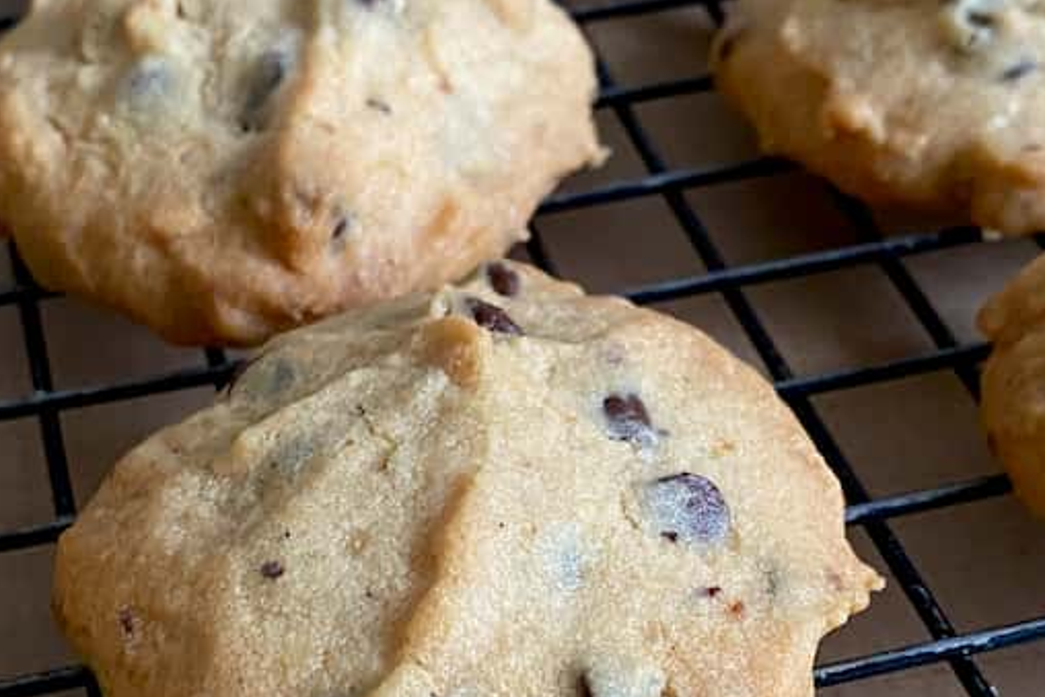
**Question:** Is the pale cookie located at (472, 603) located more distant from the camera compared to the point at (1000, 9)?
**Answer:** no

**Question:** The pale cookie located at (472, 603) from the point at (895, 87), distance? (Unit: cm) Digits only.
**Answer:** 9.3

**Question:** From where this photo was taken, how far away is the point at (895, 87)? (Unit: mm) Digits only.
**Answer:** 295

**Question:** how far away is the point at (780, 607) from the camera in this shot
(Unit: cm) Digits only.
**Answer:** 24.1

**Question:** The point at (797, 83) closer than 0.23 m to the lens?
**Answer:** no

